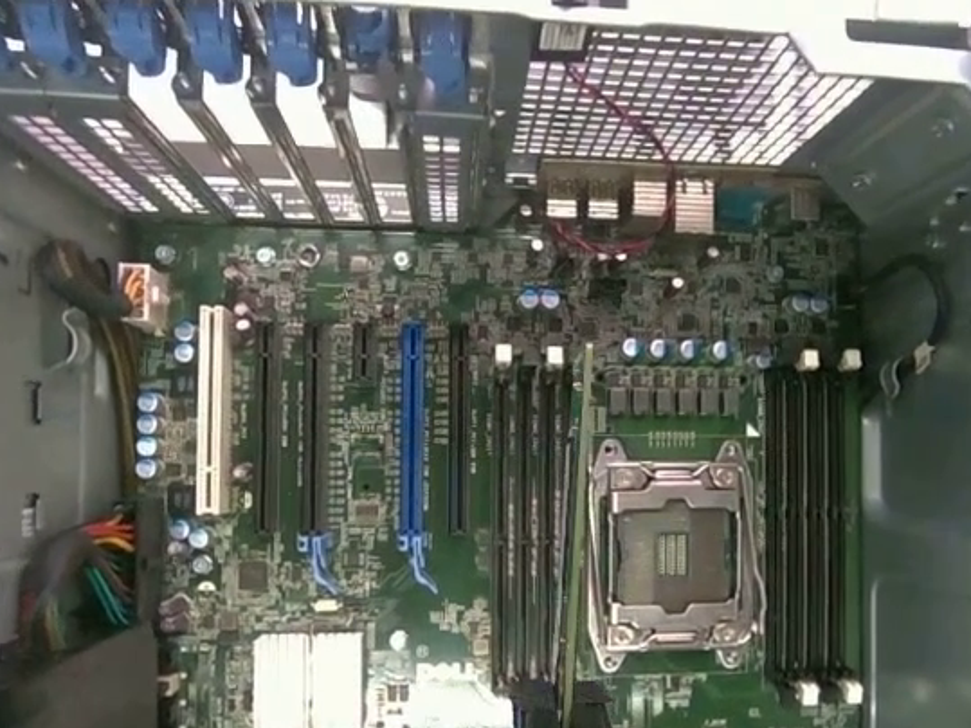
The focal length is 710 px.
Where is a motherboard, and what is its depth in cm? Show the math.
Pixel: (364, 400)
Opposite edges: (169, 534), (857, 523)
Apparent size = √((857 − 169)² + (534 − 523)²) = 688 px
Real size ≈ 30.3 cm
Distance = focal length × real size ÷ apparent size = 710 × 30.3 ÷ 688 = 31.3 cm
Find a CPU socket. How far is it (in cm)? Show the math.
Pixel: (676, 577)
Opposite edges: (675, 462), (675, 649)
Apparent size = 649 − 462 = 187 px
Real size ≈ 8.3 cm
Distance = focal length × real size ÷ apparent size = 710 × 8.3 ÷ 187 = 31.5 cm
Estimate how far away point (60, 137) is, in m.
0.220
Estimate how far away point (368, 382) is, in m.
0.308
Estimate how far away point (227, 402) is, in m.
0.297
